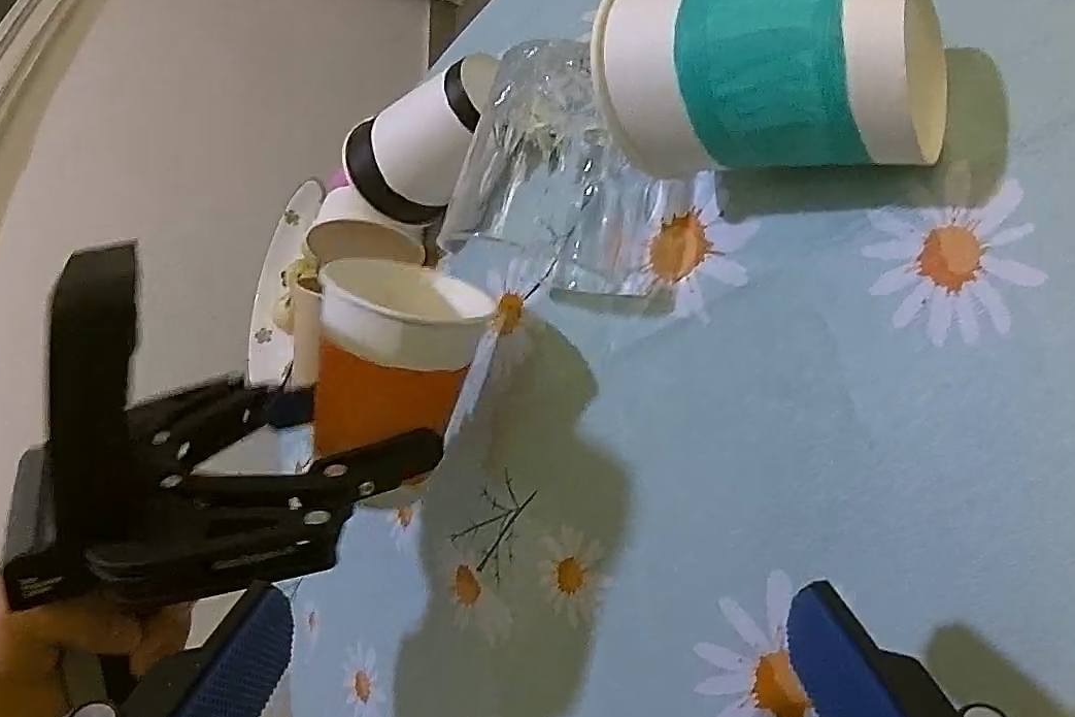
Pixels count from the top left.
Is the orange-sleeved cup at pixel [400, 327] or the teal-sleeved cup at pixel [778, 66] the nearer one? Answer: Of the orange-sleeved cup at pixel [400, 327] and the teal-sleeved cup at pixel [778, 66], nearest the camera position is the teal-sleeved cup.
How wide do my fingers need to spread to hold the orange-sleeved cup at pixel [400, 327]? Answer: From the image, the width of the orange-sleeved cup at pixel [400, 327] is estimated at 5.9 cm.
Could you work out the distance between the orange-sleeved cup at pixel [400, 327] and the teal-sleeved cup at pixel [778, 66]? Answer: The direct distance between the orange-sleeved cup at pixel [400, 327] and the teal-sleeved cup at pixel [778, 66] works out to 15.0 cm.
